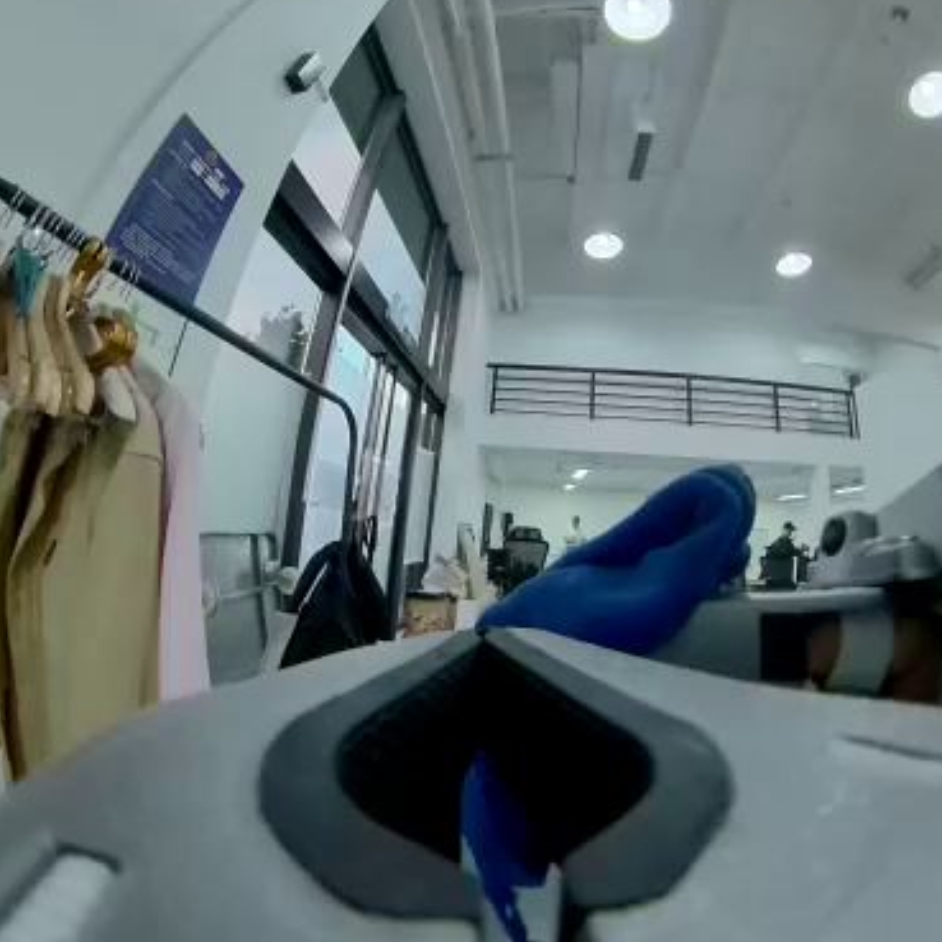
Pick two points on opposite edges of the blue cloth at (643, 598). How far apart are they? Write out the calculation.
Real size: about 3.7 cm
Opposite edges: (600, 533), (670, 638)
Size in the image = sqrt((670 - 600)^2 + (638 - 533)^2) = 126 px
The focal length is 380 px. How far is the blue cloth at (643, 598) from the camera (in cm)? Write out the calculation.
Distance = focal length * real size / size in the image = 380 * 3.7 / 126 = 11.2 cm
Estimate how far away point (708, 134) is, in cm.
299.3
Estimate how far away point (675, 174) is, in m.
3.595
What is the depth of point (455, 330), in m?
4.805
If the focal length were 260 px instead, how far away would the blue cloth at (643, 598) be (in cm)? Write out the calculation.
Distance = focal length * real size / size in the image = 260 * 3.7 / 126 = 7.6 cm
